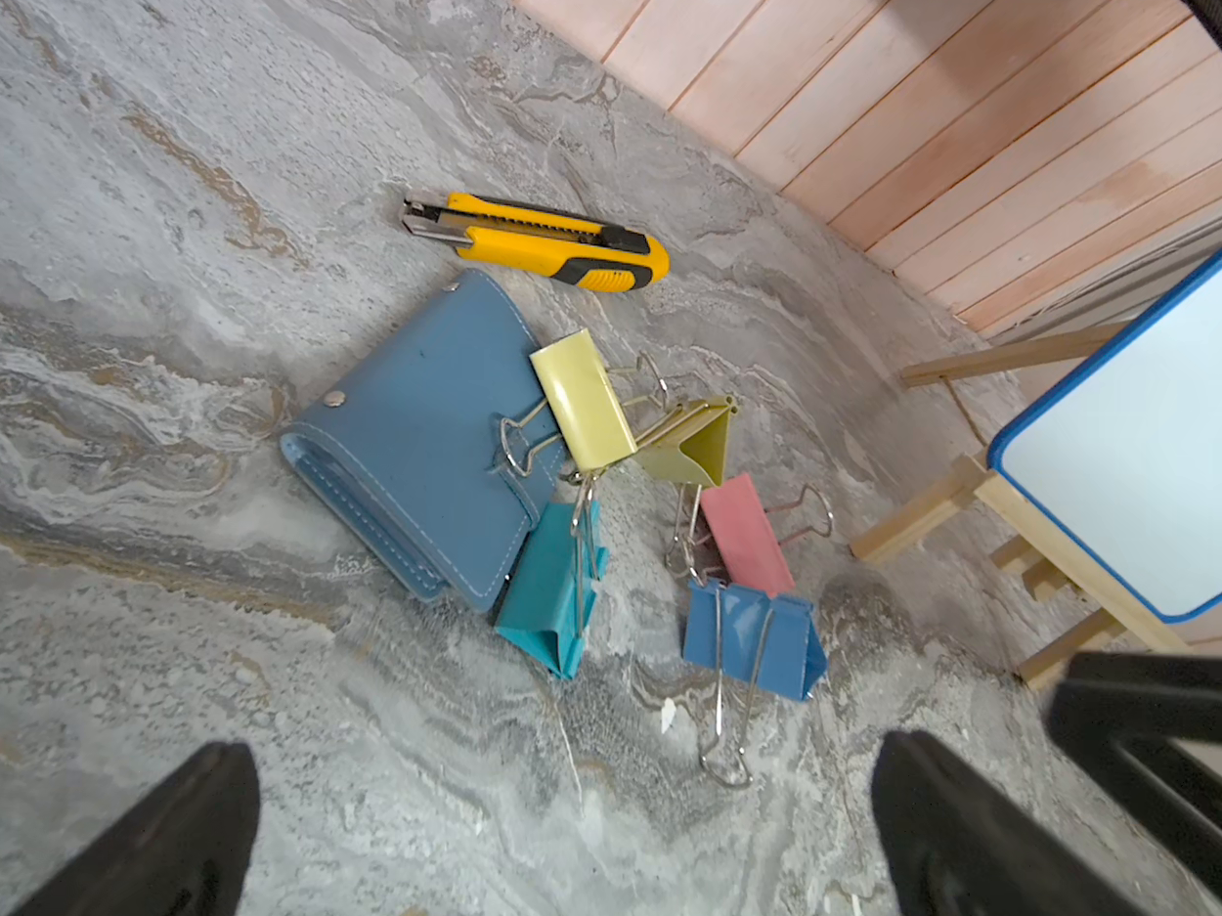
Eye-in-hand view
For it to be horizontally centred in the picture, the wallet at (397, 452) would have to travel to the right.
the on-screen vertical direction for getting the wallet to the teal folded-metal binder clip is down
